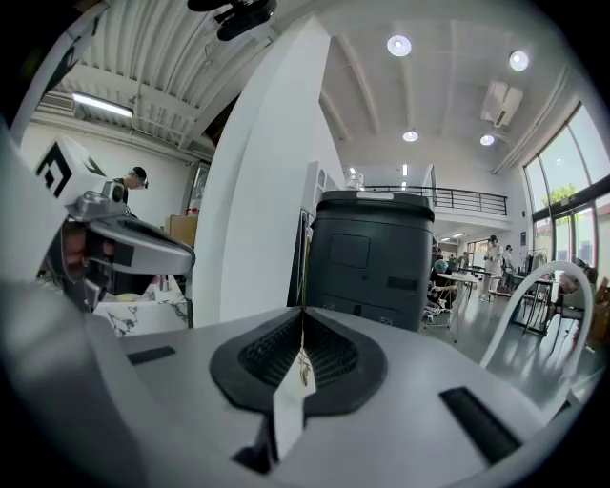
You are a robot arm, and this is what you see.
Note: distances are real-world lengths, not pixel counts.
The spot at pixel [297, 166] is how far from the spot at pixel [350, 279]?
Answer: Somewhere around 45.1 cm.
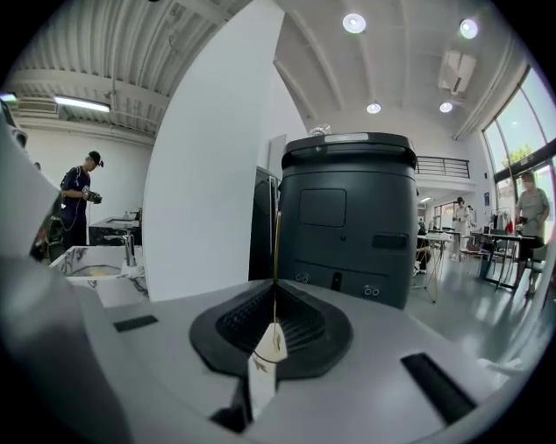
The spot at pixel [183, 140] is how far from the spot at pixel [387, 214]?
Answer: Somewhere around 53.1 cm.
